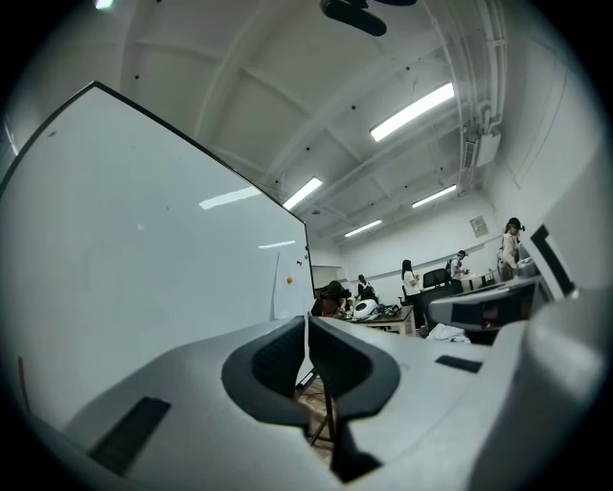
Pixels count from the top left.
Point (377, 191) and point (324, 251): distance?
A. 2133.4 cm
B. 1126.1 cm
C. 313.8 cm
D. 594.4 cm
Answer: C
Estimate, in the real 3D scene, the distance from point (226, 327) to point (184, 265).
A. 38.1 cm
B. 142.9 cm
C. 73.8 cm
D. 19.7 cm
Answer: D
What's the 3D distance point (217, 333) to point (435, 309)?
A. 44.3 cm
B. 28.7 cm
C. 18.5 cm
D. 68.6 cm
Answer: A
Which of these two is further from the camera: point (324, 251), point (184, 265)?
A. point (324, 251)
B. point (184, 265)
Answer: A
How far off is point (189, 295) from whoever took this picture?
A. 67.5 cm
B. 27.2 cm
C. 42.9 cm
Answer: B
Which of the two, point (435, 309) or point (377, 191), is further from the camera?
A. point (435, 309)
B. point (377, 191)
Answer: B
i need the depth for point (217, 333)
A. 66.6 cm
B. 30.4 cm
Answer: B
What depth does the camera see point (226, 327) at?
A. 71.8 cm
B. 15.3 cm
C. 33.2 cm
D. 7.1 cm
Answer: C
